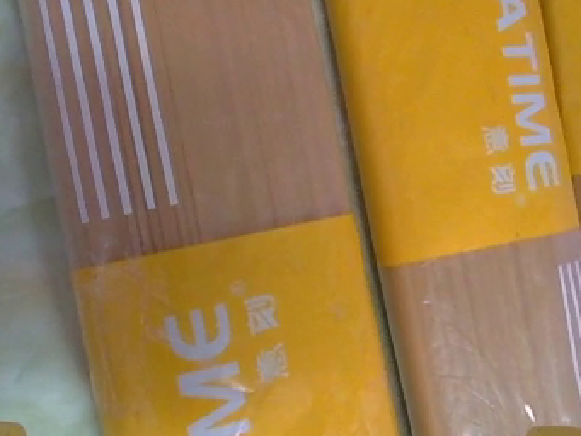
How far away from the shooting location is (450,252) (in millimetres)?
210

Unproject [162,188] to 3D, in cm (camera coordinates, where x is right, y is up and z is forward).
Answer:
(-3.2, 0.7, 16.4)

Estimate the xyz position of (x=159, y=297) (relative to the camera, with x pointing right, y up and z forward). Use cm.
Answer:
(-3.2, -1.9, 16.2)

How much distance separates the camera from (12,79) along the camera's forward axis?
0.17 meters

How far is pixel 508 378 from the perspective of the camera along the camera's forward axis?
0.21 metres

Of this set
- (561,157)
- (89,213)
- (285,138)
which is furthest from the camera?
(561,157)

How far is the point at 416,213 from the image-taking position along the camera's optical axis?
0.21 metres

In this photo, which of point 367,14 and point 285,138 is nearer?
point 285,138

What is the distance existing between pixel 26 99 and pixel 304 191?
0.257 ft

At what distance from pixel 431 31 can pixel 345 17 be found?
0.03 metres

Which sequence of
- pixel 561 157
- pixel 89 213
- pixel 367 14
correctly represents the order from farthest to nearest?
pixel 561 157
pixel 367 14
pixel 89 213

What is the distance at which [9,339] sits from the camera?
0.17 metres

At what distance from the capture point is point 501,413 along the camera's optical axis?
210 mm

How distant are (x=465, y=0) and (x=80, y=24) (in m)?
0.12

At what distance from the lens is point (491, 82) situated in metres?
0.22

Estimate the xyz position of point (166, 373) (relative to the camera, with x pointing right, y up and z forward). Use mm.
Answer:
(-30, -37, 161)

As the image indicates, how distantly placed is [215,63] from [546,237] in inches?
4.86

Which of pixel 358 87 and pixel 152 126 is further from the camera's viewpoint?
pixel 358 87

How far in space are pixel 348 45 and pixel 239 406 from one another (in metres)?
0.12

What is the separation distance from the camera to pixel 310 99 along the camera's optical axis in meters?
0.19

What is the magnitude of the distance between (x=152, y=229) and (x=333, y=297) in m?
0.06

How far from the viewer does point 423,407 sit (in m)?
0.21
